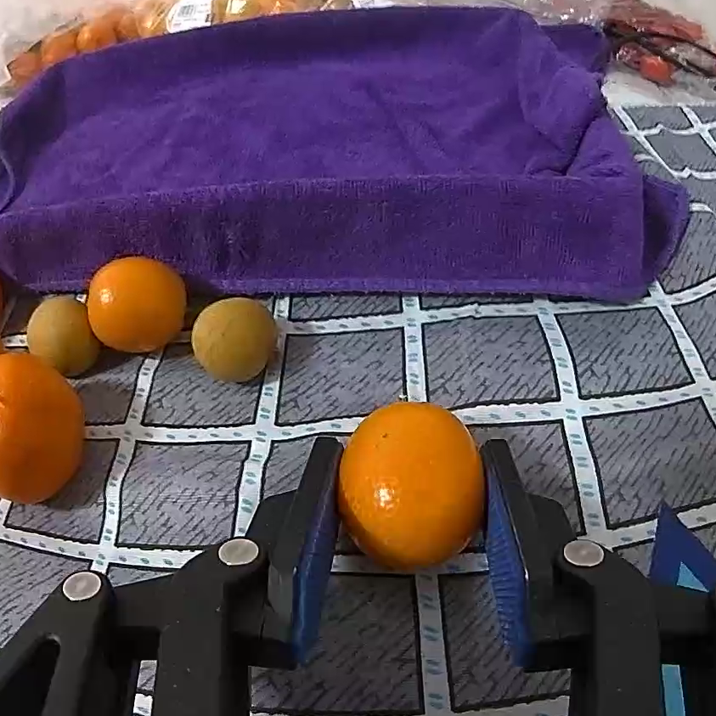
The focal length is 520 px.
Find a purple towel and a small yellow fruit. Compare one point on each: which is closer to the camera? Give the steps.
Purple towel: pixel (398, 147), depth ~ 22.2 cm
Small yellow fruit: pixel (233, 335), depth ~ 14.1 cm
Comparison: 14.1 < 22.2
Closer to the camera: small yellow fruit
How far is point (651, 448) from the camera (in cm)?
12.7
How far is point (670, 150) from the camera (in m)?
0.23
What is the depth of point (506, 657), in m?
0.09
